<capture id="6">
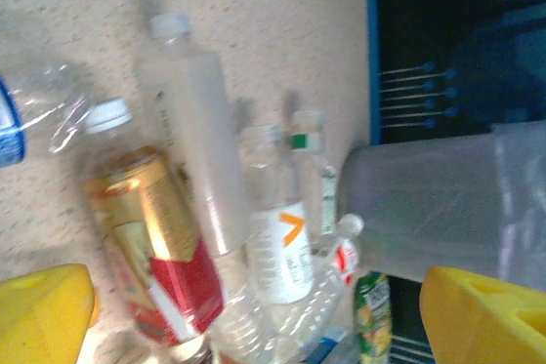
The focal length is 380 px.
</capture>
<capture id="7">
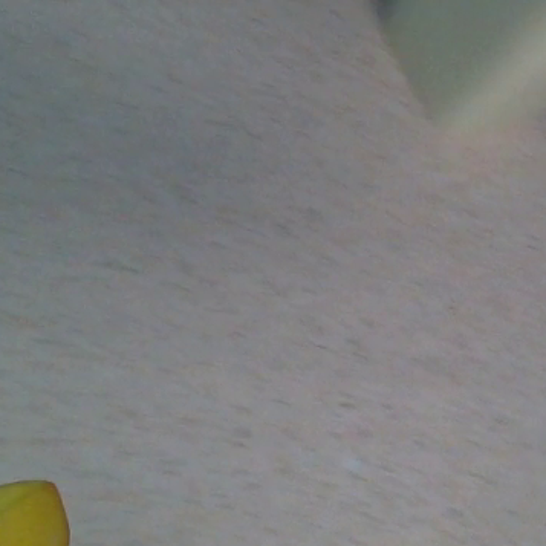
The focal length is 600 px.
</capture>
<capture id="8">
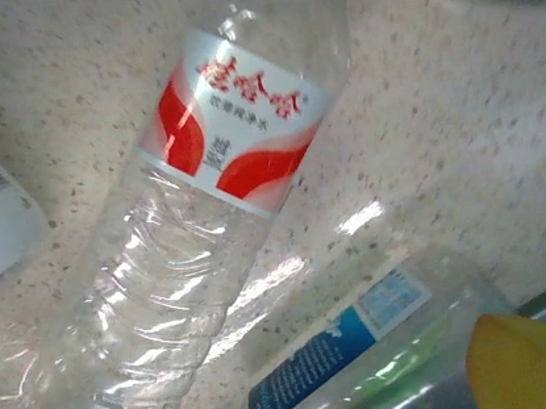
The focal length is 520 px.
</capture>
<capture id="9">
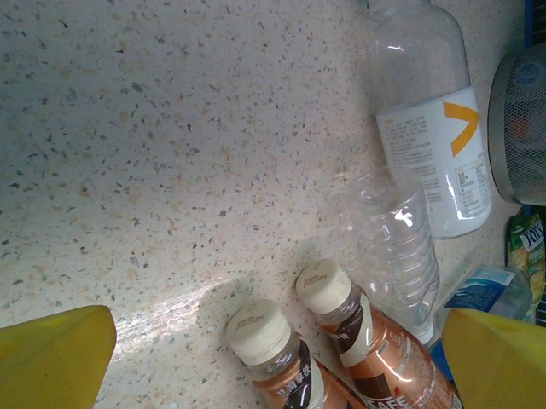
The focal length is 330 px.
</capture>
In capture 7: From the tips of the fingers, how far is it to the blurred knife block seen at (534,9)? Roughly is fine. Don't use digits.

thirty-two centimetres

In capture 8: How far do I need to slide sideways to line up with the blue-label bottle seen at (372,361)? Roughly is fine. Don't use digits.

right by six centimetres

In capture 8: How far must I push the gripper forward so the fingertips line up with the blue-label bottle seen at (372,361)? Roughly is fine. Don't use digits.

seven centimetres

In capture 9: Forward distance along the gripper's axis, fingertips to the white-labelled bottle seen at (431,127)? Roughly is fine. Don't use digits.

sixteen centimetres

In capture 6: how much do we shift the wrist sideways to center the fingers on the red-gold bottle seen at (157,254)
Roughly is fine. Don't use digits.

left by seven centimetres

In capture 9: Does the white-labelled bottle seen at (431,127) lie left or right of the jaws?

right

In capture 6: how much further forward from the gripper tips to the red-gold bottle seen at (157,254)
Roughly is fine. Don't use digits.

thirteen centimetres

